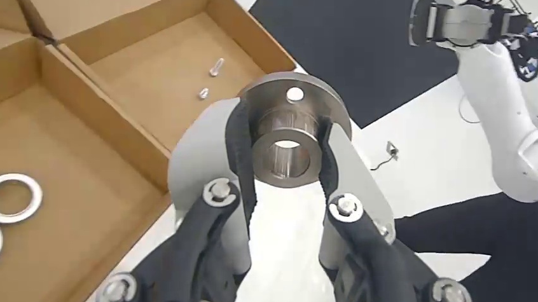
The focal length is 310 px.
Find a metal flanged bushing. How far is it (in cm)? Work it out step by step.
Location: (289, 106)
Opposite edges: (288, 72), (309, 183)
Size in the image = √((309 - 288)² + (183 - 72)²) = 113 px
True size ≈ 4.8 cm
Depth = focal length · true size / size in the image = 310 · 4.8 / 113 = 13.2 cm
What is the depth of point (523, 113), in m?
0.533
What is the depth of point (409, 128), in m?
2.630
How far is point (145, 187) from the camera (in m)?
0.373
